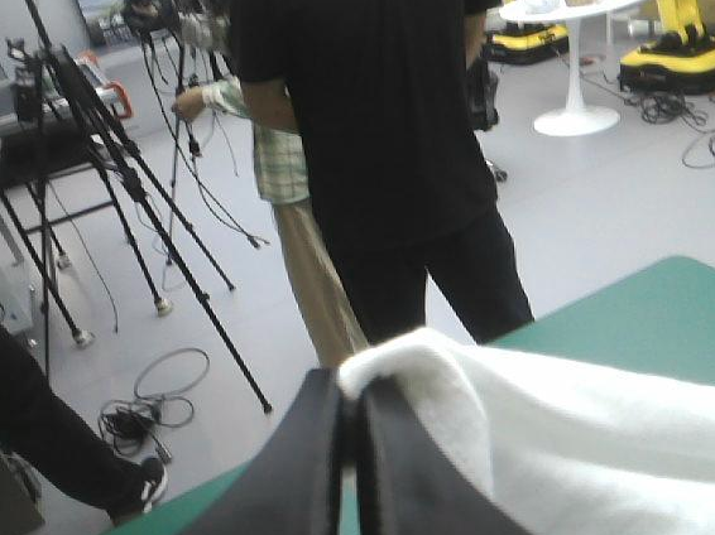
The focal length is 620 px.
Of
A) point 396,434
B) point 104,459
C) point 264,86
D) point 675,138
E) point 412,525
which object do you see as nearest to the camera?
point 412,525

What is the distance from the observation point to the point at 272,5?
0.953 m

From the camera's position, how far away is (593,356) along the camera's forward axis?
89.2 centimetres

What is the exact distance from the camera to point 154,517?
0.813 m

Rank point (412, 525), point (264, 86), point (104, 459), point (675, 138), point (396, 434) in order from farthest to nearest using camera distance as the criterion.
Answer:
point (675, 138), point (104, 459), point (264, 86), point (396, 434), point (412, 525)

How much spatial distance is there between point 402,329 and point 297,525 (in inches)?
51.34

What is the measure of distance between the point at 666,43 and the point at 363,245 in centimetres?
356.7

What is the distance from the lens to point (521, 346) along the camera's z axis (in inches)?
36.98

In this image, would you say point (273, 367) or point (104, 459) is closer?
point (104, 459)

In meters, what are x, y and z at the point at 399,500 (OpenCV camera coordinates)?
(0.005, 0.027, 0.075)

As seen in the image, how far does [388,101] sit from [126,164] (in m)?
1.293

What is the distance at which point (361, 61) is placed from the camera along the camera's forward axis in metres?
0.995

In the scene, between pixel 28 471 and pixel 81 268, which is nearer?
pixel 28 471

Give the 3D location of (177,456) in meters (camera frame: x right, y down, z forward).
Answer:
(-0.563, 0.590, 1.976)

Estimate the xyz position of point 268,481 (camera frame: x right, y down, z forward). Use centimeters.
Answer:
(-1.1, 2.7, 7.9)

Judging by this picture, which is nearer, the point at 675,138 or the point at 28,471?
the point at 28,471

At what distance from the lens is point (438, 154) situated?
3.672 ft

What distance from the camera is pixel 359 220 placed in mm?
1174

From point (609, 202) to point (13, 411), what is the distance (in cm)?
245.2

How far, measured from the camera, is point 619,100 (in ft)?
12.634

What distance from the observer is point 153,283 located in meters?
2.838

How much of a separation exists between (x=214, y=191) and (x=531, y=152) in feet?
6.231

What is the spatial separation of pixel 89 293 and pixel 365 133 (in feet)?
7.792
